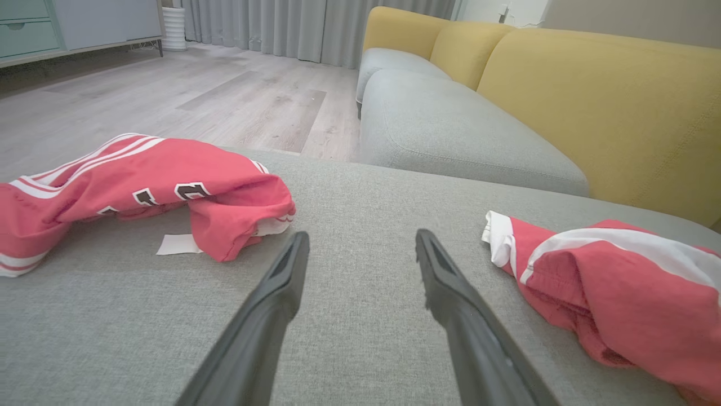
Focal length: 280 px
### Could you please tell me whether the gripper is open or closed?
It is open.

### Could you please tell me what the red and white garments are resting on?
The red and white garments are lying on a gray fabric surface.

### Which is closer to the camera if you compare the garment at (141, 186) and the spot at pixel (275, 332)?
The spot at pixel (275, 332)

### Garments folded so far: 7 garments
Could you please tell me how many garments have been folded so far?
7 garments

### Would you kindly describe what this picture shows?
Two gripper fingers extend over a gray fabric surface with crumpled red and white garments on either side, with a gray and yellow sofa, a light wood floor and gray curtains behind.

